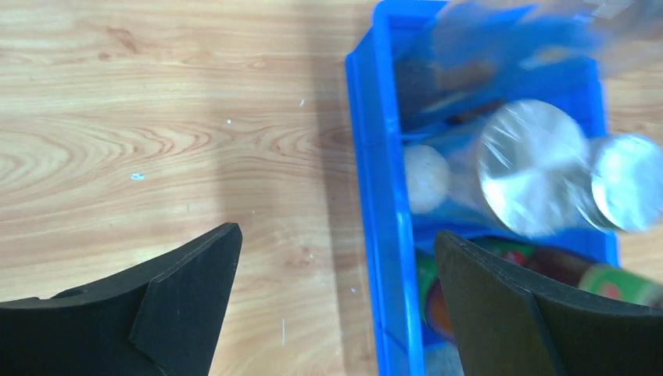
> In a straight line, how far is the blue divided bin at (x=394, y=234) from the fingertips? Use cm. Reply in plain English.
10.0 cm.
